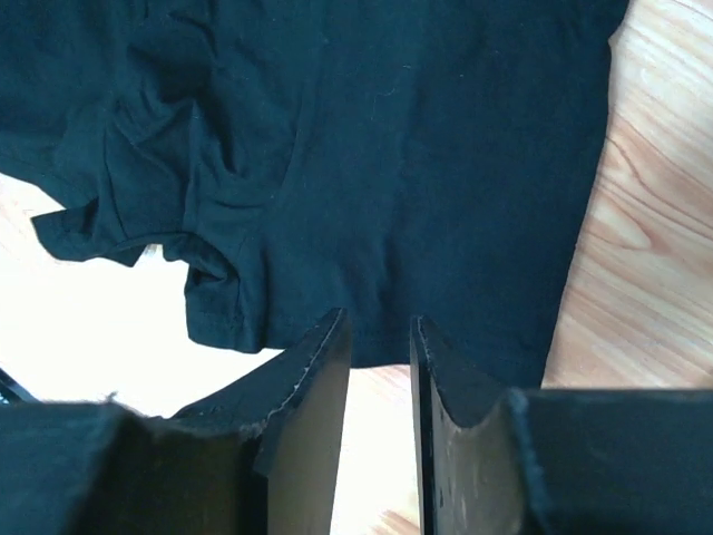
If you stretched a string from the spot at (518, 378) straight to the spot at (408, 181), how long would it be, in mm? 95
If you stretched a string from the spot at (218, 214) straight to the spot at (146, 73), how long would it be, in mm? 69
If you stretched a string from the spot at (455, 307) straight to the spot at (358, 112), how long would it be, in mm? 90
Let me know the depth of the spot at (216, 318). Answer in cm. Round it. 25
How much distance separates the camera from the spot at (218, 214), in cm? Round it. 24
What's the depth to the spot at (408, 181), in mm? 193
